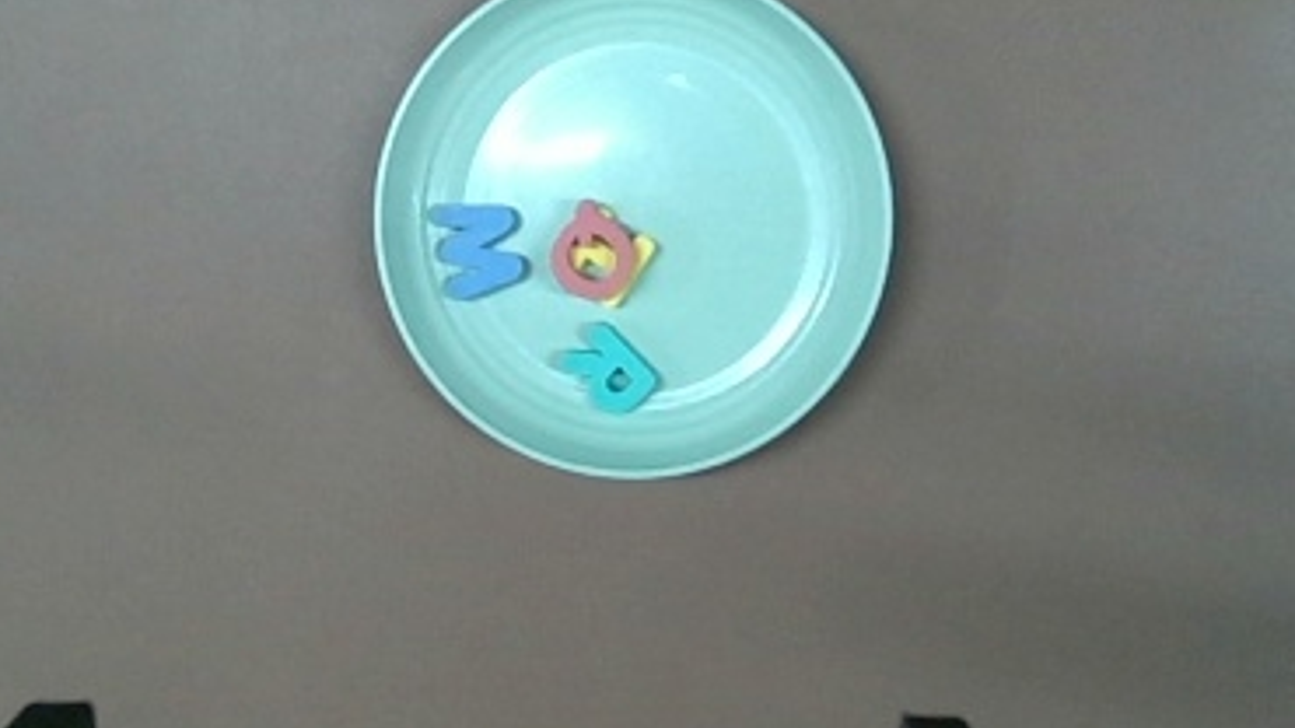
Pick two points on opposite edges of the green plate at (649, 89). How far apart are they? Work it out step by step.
True span ~ 19.9 cm
Edges: (376, 218), (890, 218)
Span in pixels = 890 - 376 = 514 px
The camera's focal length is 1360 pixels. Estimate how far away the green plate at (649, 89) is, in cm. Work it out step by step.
Distance from the camera = focal length * true span / span in pixels = 1360 * 19.9 / 514 = 52.7 cm
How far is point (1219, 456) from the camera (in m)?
0.520
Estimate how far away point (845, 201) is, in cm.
52.1
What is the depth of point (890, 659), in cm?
53.9
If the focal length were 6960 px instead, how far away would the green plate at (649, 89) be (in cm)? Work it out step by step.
Distance from the camera = focal length * true span / span in pixels = 6960 * 19.9 / 514 = 269.5 cm
